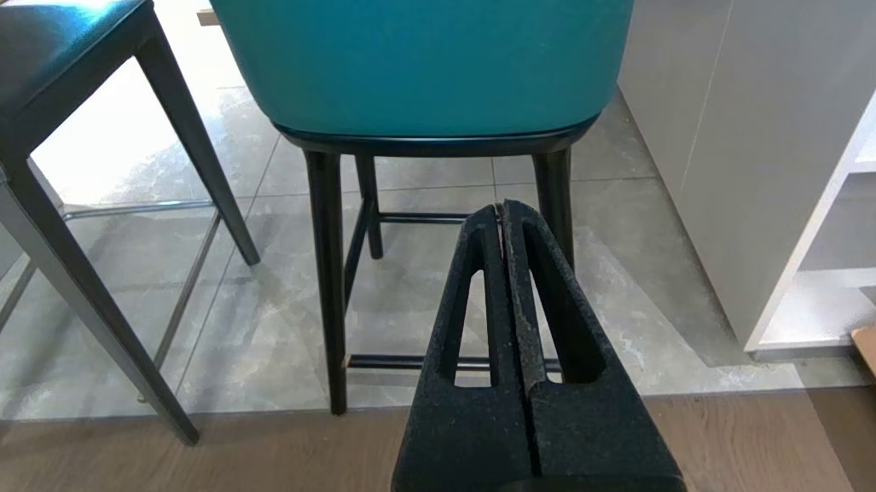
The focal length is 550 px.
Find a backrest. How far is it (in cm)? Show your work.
Position in the image: (408, 31)
Edges: (225, 33), (625, 33)
Apparent size = 625 - 225 = 400 px
Physical size ≈ 35.7 cm
Distance from the camera = focal length × physical size / apparent size = 550 × 35.7 / 400 = 49.1 cm
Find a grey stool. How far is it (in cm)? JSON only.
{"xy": [9, 64], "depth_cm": 66.0}
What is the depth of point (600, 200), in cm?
131.1
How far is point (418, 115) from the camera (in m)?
0.521
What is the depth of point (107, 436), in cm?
93.6
